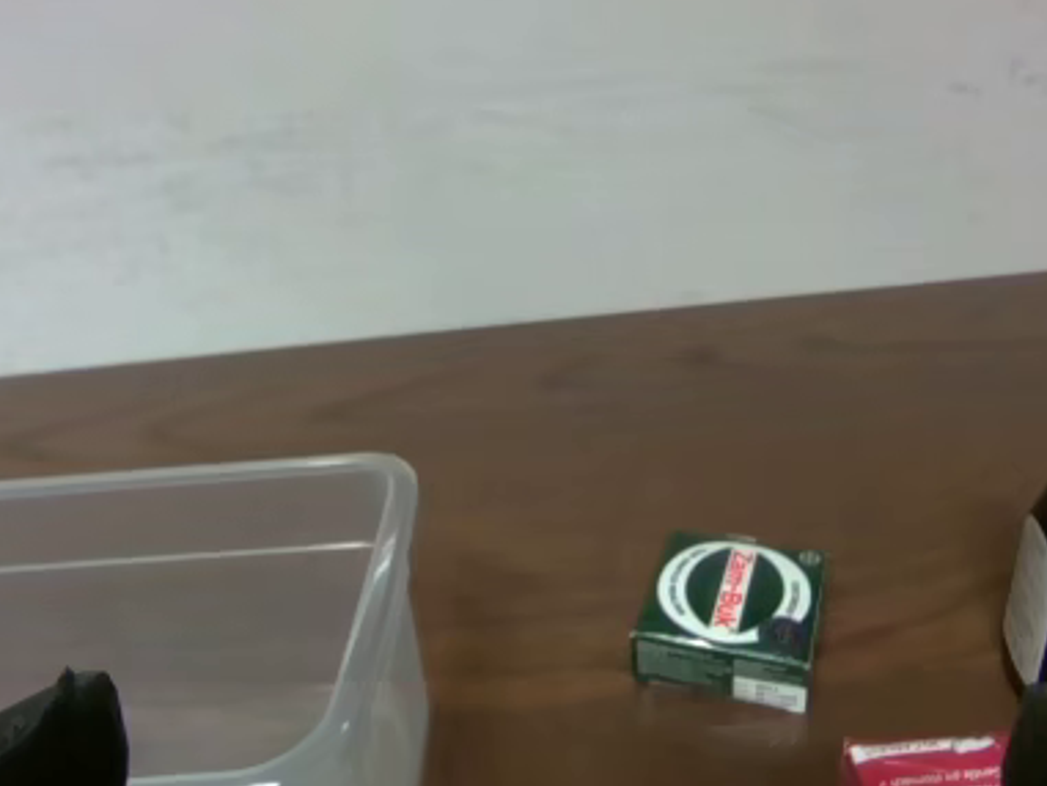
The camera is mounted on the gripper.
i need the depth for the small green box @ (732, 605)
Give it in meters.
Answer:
about 0.322m
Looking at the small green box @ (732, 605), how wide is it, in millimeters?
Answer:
about 61mm
